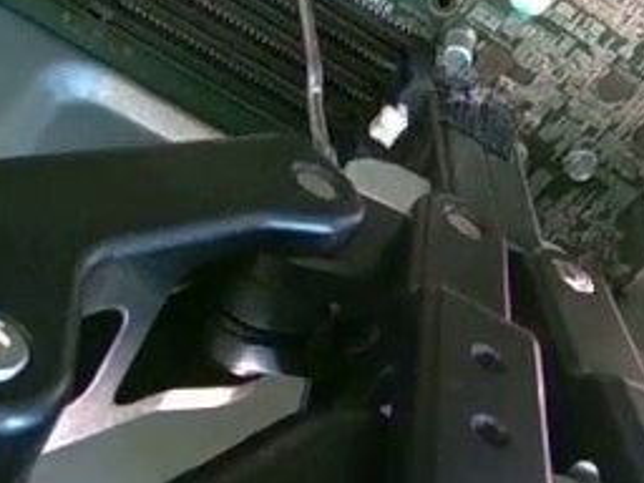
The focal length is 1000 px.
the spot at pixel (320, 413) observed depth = 8.9 cm.
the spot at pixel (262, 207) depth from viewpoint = 10.7 cm.
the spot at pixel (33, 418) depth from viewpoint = 7.2 cm.
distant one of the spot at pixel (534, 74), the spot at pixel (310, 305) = The spot at pixel (534, 74).
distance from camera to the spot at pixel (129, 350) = 10.1 cm.
